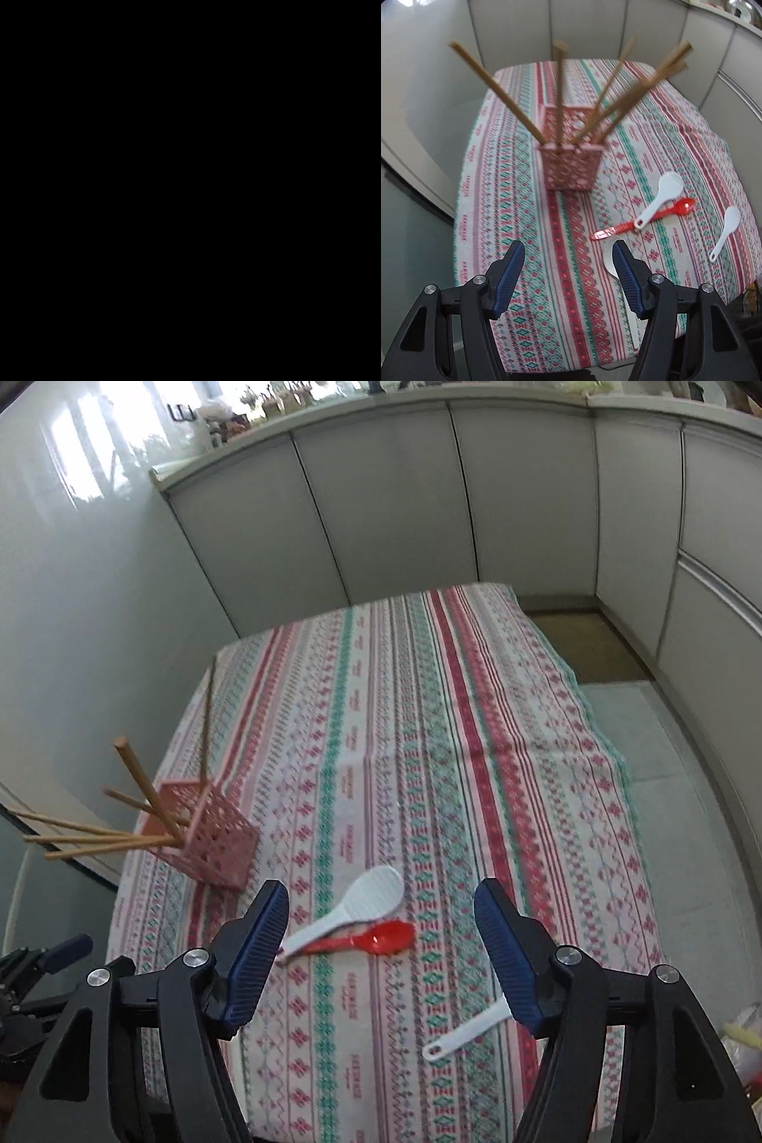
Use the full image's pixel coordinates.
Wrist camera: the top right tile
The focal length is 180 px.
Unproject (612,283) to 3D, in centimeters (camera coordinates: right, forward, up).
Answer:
(5.3, 20.5, -11.8)

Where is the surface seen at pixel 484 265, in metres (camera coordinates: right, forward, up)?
(-0.117, 0.207, -0.100)

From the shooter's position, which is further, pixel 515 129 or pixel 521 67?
pixel 521 67

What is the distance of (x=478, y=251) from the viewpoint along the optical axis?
217 mm

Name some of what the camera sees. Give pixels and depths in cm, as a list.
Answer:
- white rice paddle [661, 199]: 26.1 cm
- pink lattice basket [570, 164]: 20.9 cm
- patterned tablecloth [522, 234]: 23.5 cm

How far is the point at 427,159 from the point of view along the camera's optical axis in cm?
24.7

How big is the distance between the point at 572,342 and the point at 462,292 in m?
0.187

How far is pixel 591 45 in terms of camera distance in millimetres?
777

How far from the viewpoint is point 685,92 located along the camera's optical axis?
2.851 ft

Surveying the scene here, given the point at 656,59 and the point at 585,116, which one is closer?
the point at 585,116

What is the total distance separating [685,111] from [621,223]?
0.402 metres

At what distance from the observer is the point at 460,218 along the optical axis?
0.238 meters

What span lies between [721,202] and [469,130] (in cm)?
90.0

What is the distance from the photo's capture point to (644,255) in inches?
8.85

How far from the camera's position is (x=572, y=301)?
0.193 metres

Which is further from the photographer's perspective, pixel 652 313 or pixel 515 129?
pixel 515 129

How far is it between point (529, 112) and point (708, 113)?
0.985 meters

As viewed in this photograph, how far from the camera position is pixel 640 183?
0.280 metres
